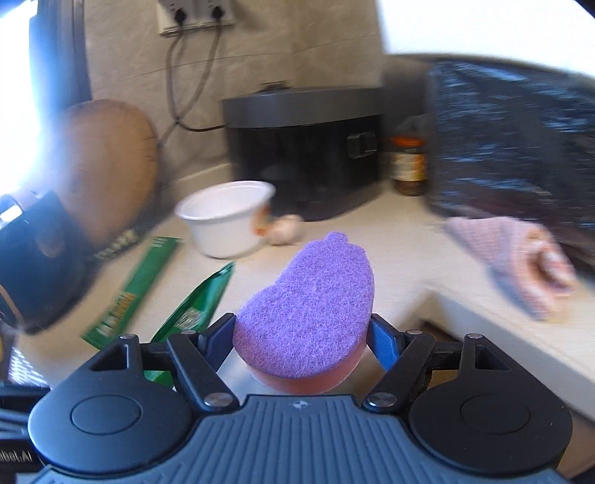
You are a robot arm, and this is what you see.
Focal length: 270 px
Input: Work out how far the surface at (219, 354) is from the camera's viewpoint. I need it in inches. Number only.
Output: 4.0
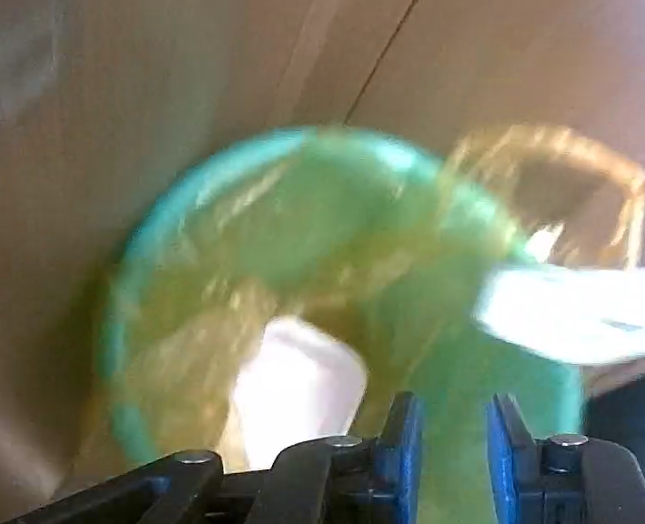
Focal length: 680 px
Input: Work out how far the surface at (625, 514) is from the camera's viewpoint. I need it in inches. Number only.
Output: 2.9
